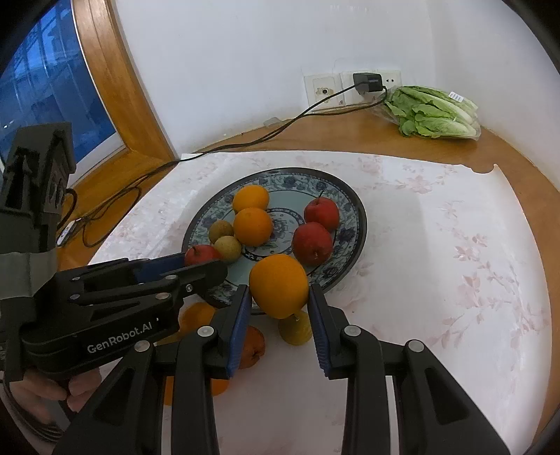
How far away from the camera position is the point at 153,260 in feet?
0.48

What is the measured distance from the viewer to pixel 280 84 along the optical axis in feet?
1.26

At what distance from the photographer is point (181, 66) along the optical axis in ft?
1.00

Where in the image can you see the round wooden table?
[508, 165]

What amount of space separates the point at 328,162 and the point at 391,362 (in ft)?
0.88

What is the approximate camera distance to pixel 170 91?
1.100 feet

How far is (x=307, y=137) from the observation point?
355mm

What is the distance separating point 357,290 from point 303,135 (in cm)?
31.0

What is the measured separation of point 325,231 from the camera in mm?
157

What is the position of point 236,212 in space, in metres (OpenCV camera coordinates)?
(-0.043, -0.023, 0.211)

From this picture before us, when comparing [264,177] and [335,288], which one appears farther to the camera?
[264,177]

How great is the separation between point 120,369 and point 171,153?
0.49 metres

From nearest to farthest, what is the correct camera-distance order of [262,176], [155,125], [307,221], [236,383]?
[236,383] < [307,221] < [262,176] < [155,125]

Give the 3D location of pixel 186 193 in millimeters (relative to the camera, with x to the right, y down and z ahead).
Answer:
(-146, -67, 310)

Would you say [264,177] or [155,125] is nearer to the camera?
[264,177]

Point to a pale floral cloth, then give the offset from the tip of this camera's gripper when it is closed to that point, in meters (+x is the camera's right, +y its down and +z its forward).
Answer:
(455,263), offset (0.148, -0.013, 0.008)

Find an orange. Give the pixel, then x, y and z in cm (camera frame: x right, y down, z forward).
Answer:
(279, 285), at (0.0, 2.5, 10.7)

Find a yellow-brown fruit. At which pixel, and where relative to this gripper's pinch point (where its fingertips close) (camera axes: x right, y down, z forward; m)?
(296, 329), offset (0.009, 0.023, -0.002)

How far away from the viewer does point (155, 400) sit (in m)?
0.05

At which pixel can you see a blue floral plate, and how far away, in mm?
(354, 207), 188 mm

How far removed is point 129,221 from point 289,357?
334 millimetres

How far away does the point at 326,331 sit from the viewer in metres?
0.08
